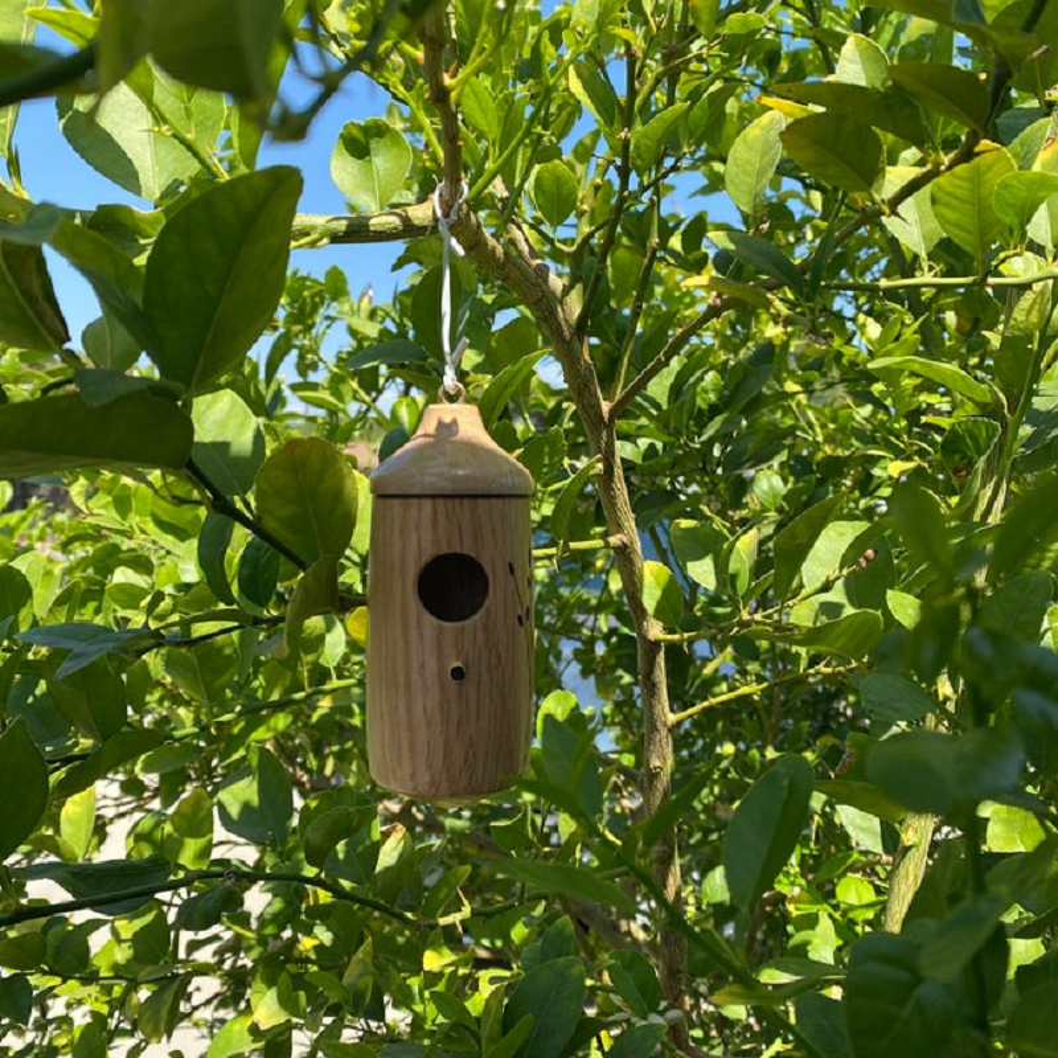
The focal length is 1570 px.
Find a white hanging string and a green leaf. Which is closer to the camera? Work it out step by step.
White hanging string: pixel (447, 292), depth ≈ 65.1 cm
Green leaf: pixel (220, 274), depth ≈ 46.0 cm
Comparison: 46.0 < 65.1
Closer to the camera: green leaf
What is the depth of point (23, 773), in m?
0.559
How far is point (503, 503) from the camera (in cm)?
65.4
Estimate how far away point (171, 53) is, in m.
0.345
